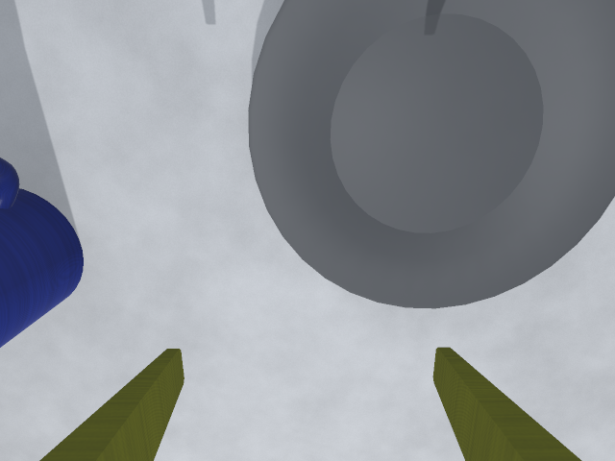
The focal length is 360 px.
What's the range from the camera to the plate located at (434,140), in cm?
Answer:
~22.6 cm
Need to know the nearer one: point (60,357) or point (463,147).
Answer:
Point (463,147)
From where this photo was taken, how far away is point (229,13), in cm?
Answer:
~20.9 cm
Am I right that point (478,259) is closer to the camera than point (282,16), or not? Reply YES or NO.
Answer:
NO
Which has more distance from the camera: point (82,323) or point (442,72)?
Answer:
Point (82,323)
